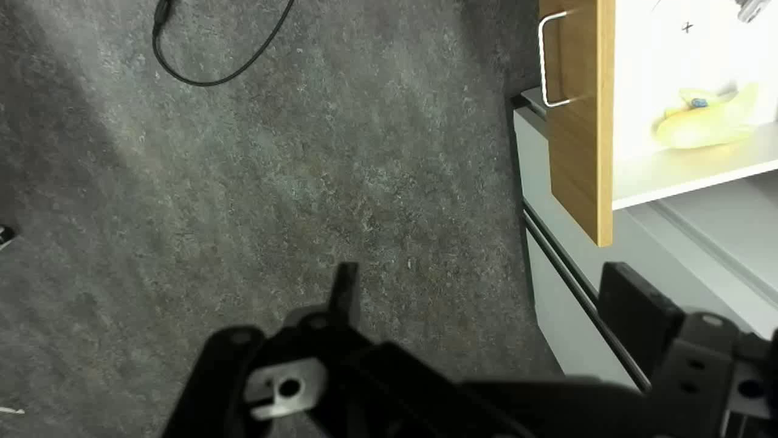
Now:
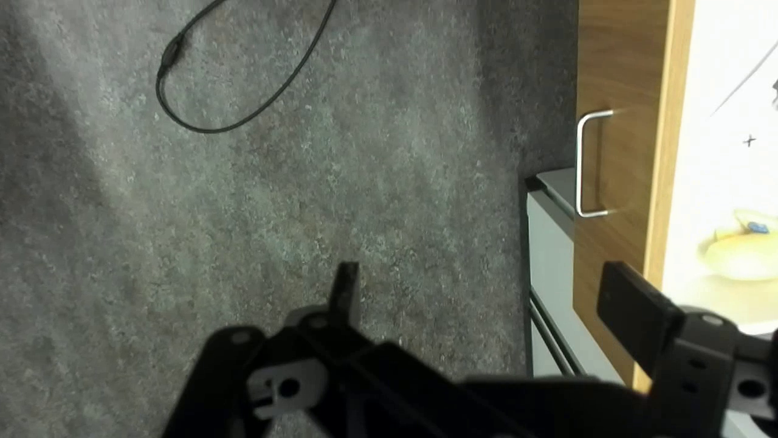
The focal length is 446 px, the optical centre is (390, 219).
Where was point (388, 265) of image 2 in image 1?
[390, 194]
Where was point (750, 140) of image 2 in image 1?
[688, 26]
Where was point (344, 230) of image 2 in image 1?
[346, 165]
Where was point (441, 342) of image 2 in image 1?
[446, 260]
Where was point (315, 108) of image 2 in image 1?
[306, 51]
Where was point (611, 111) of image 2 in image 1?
[565, 12]
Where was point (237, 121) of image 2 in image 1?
[234, 71]
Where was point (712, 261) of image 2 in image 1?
[663, 137]
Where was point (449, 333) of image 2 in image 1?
[453, 251]
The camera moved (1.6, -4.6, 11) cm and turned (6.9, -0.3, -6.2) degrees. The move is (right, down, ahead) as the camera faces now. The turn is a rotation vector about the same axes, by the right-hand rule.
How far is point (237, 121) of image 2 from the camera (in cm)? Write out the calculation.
Same point in image 1: (234, 71)
Lens distortion: small
Corrected for the turn = (234, 71) rotated by (-6.9, 0.3, 6.2) degrees = (255, 114)
Disparity in x = 255 − 237 = 18 px
Pixels from centre = 255 − 390 = -135 px
Depth = (focal length × move right − pixels from centre × move ahead) ÷ disparity = (446 × 1.6 − (-135) × 11) ÷ 18 = (713.6 − (-1485)) ÷ 18 = 2198.6 ÷ 18 = 122.1 cm
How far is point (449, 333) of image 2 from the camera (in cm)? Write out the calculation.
Same point in image 1: (453, 251)
Lens distortion: small
Corrected for the turn = (453, 251) rotated by (-6.9, 0.3, 6.2) degrees = (450, 313)
Disparity in y = 313 − 333 = -20 px
Pixels from centre = 313 − 219 = 94 px
Depth = (focal length × move down − pixels from centre × move ahead) ÷ disparity = (446 × (-4.6) − 94 × 11) ÷ (-20) = (-2051.6 − 1034) ÷ (-20) = -3085.6 ÷ (-20) = 154.3 cm
